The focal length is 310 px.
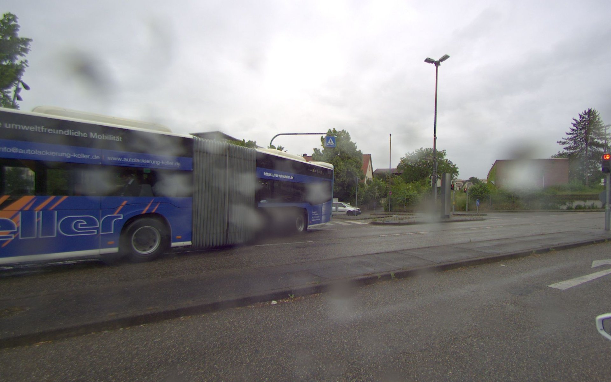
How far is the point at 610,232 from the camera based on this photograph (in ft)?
37.3

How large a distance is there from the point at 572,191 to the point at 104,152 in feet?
160

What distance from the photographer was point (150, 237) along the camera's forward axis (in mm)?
7238

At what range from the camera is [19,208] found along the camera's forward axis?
5.43m

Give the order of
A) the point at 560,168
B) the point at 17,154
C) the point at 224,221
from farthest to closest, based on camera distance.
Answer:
the point at 560,168, the point at 224,221, the point at 17,154

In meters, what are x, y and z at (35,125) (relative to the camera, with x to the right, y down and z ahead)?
(-4.82, -1.15, 5.55)

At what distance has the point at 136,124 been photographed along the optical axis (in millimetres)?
6910

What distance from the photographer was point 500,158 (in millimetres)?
72043

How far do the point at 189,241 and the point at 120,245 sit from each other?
1503 millimetres

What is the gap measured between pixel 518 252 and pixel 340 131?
3756cm

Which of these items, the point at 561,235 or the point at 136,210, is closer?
the point at 136,210

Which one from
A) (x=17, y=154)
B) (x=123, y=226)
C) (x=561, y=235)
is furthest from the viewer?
(x=561, y=235)

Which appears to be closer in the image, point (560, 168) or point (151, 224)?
point (151, 224)

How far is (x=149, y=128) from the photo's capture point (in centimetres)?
694

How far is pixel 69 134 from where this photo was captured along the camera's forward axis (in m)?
5.90

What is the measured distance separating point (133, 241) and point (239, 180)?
2.97 m

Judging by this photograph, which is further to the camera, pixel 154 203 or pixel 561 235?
pixel 561 235

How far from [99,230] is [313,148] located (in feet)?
130

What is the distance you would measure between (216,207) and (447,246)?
607 cm

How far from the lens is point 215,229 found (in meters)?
8.12

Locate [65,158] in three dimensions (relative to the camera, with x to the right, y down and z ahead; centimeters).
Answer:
(-452, -63, 584)

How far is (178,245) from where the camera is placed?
7516 mm

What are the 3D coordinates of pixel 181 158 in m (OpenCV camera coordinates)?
(-3.00, -0.79, 7.42)
